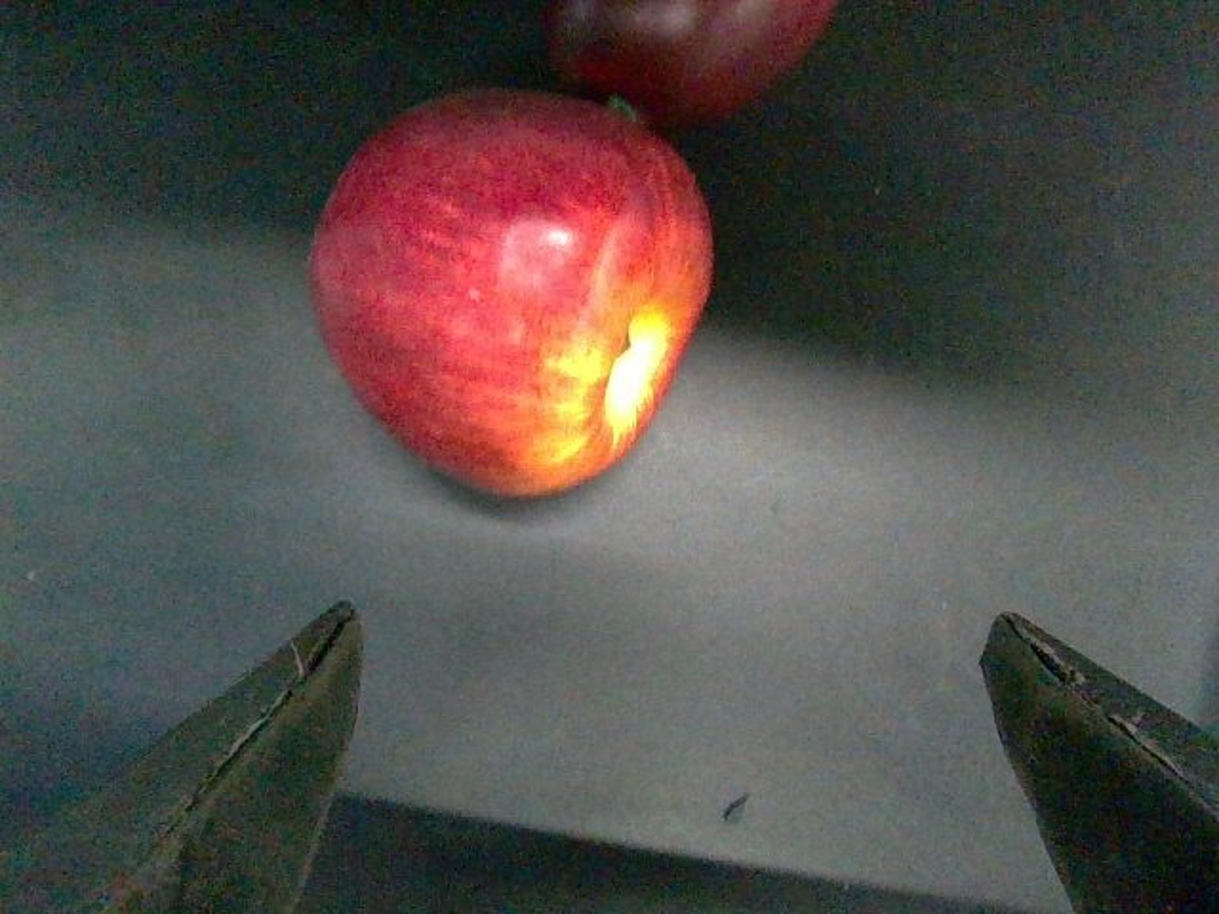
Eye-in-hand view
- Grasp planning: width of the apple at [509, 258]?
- 73 mm wide.
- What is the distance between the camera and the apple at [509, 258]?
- Roughly 122 mm.
